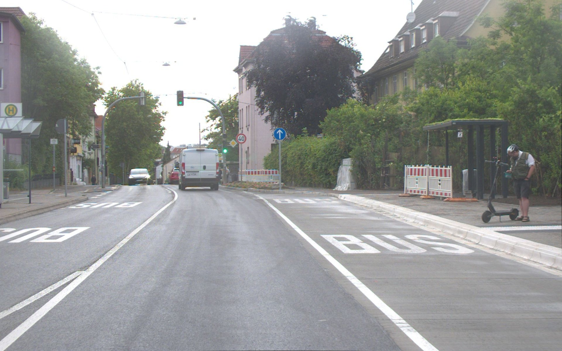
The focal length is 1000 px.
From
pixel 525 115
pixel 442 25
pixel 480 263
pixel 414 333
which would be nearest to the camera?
pixel 414 333

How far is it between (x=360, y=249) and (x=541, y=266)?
3.56 metres

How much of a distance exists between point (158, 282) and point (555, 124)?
76.0 ft

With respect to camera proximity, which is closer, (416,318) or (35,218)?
(416,318)

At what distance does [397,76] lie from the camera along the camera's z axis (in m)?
66.3

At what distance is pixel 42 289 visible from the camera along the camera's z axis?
1201 cm

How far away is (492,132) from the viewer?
3421cm

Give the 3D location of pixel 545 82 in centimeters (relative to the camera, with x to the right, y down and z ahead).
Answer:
(948, -316, 3565)

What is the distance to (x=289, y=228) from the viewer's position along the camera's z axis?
72.3ft

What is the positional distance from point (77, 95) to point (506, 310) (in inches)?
2252

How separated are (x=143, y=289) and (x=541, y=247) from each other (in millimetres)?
6661

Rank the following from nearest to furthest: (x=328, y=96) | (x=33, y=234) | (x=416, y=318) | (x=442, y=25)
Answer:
1. (x=416, y=318)
2. (x=33, y=234)
3. (x=442, y=25)
4. (x=328, y=96)

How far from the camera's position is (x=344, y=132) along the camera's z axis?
46.7 m

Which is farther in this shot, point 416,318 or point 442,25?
point 442,25

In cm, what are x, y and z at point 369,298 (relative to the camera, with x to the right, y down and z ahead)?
(100, 139, 1110)

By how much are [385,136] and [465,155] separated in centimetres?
877

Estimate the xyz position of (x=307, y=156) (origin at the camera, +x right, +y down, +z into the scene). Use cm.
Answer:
(161, -87, 5634)

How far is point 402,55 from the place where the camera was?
67.6 meters

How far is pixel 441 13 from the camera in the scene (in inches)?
2590

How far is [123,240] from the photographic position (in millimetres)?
19067

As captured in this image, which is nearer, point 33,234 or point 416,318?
point 416,318

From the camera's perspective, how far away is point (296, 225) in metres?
22.9

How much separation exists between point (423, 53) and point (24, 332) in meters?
51.3
